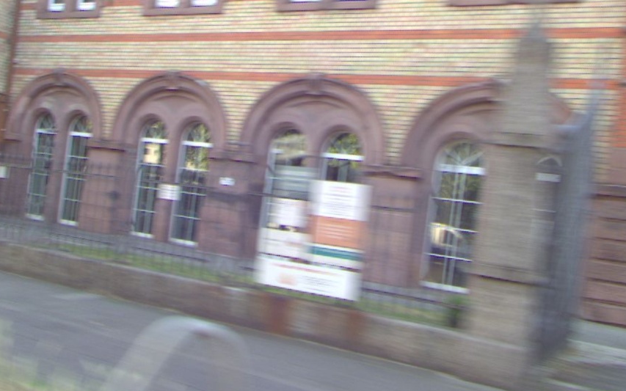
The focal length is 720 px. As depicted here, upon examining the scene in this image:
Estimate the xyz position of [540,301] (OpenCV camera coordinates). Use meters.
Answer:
(1.94, 0.88, 6.31)

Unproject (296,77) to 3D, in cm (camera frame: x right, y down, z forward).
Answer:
(-33, -220, 1405)

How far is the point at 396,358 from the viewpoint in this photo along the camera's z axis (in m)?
6.42

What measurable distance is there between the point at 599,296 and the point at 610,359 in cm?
295

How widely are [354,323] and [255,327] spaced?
3.53 feet

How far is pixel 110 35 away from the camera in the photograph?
16.4 meters

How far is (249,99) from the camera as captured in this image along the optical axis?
14.5 meters

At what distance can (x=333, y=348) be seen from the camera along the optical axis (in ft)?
21.8

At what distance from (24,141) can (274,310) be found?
506 inches

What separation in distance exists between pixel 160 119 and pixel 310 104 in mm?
3742

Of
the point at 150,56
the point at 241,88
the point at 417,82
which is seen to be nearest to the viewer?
the point at 417,82

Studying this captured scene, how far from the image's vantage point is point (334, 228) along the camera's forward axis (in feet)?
22.5

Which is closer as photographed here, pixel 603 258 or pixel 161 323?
pixel 161 323

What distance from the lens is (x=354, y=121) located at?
13572mm

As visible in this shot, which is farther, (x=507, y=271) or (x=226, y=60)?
(x=226, y=60)

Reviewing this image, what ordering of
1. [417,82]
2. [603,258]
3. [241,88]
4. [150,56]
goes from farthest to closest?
[150,56] → [241,88] → [417,82] → [603,258]

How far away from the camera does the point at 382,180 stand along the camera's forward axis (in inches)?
515

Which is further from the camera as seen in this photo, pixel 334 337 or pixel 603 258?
pixel 603 258

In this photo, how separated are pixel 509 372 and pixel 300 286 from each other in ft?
6.79

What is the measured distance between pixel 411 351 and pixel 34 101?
46.2ft

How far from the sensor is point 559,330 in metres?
7.32

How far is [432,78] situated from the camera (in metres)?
12.8

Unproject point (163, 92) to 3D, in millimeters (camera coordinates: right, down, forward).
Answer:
(-3270, -2168, 15679)
